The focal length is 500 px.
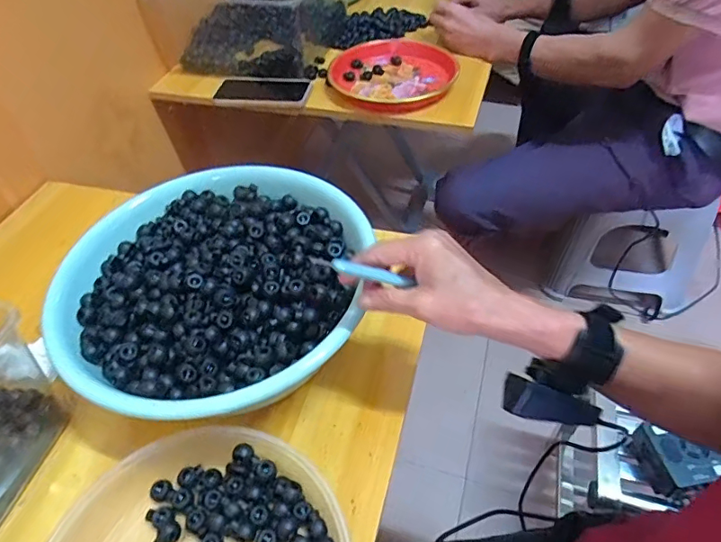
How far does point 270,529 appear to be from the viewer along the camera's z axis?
0.39 metres

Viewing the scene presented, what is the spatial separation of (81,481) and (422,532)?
0.60 metres

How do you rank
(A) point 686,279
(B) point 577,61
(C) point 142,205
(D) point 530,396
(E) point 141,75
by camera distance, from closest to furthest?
(D) point 530,396 < (C) point 142,205 < (B) point 577,61 < (E) point 141,75 < (A) point 686,279

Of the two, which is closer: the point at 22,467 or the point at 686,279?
the point at 22,467

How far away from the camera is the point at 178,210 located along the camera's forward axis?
0.55 m

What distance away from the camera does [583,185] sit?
870mm

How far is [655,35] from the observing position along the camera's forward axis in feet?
2.29

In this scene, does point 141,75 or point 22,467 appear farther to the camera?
point 141,75

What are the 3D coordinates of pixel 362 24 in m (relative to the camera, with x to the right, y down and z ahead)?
(0.004, -0.479, 0.969)

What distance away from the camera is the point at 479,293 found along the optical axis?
13.68 inches

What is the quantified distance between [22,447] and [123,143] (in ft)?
2.01

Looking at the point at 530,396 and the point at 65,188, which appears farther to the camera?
the point at 65,188

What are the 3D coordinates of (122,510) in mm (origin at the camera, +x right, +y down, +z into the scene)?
(-194, 195, 407)

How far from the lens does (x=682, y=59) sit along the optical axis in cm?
72.3

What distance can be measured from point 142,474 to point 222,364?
11.5 centimetres

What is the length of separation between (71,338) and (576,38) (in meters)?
0.79

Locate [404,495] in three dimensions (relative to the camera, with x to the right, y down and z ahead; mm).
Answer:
(78, 399, 886)

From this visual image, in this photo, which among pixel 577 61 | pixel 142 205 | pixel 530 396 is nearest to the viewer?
pixel 530 396

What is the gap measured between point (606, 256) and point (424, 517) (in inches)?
25.00

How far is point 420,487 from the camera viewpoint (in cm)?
89.1

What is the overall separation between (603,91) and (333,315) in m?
0.65

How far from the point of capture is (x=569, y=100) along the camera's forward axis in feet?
2.92

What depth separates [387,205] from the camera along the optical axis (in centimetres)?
119.5
